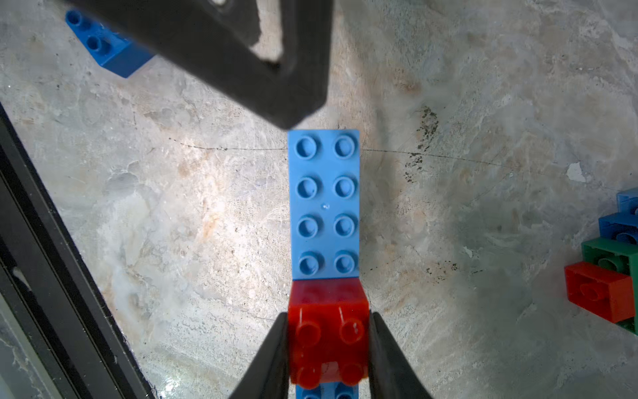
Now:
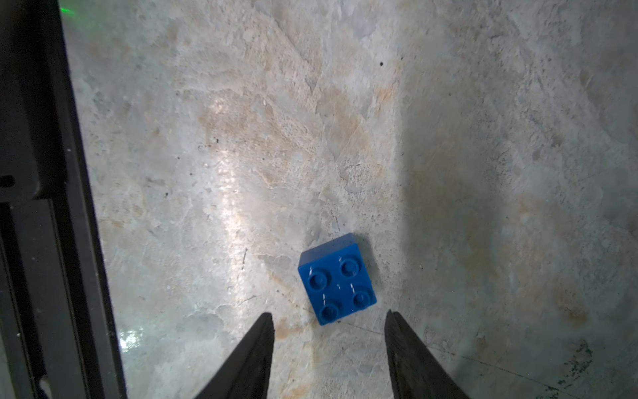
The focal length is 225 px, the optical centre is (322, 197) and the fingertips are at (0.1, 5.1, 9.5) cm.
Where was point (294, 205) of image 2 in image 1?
[159, 66]
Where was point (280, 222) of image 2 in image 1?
[152, 81]
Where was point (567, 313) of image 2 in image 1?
[404, 87]
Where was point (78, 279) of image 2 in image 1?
[12, 172]
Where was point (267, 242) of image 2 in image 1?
[148, 101]
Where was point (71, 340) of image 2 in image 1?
[23, 225]
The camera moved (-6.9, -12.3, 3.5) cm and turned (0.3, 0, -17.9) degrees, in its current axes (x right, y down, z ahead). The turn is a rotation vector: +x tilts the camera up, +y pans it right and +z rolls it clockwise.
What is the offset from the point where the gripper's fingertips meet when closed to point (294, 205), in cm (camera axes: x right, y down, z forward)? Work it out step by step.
Match in image 1: (159, 66)
Lens distortion: small
With the camera's turn undone = (159, 66) rotated by (-0.3, 0, 17.9) degrees = (207, 24)
Parallax in y = 24 - 205 = -181 px
Pixels from centre = 24 - 197 = -173 px
Depth = (focal length × move down - pixels from centre × move ahead) / parallax = (225 × (-12.3) - (-173) × 3.5) / (-181) = (-2767.5 - (-605.5)) / (-181) = -2162 / (-181) = 11.9 cm
Right of the camera = (x - centre x) × depth / focal length = (294 - 322) × 11.9 / 225 = -1.5 cm
Down from the camera = (y - centre y) × depth / focal length = (205 - 197) × 11.9 / 225 = 0.4 cm
Offset = (right, down, depth) - fingertips = (-1.5, 0.4, 11.9) - (0.1, 5.1, 9.5) = (-1.6, -4.7, 2.4) cm
Between the fingers? no
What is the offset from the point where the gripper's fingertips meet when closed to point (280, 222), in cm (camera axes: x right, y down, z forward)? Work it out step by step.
Match in image 1: (152, 81)
Lens distortion: small
With the camera's turn undone = (152, 81) rotated by (-0.3, 0, 17.9) degrees = (196, 36)
Parallax in y = 36 - 222 = -186 px
Pixels from centre = 36 - 197 = -161 px
Depth = (focal length × move down - pixels from centre × move ahead) / parallax = (225 × (-12.3) - (-161) × 3.5) / (-186) = (-2767.5 - (-563.5)) / (-186) = -2204 / (-186) = 11.8 cm
Right of the camera = (x - centre x) × depth / focal length = (280 - 322) × 11.8 / 225 = -2.2 cm
Down from the camera = (y - centre y) × depth / focal length = (222 - 197) × 11.8 / 225 = 1.3 cm
Offset = (right, down, depth) - fingertips = (-2.2, 1.3, 11.8) - (0.1, 5.1, 9.5) = (-2.3, -3.8, 2.3) cm
Between the fingers? no
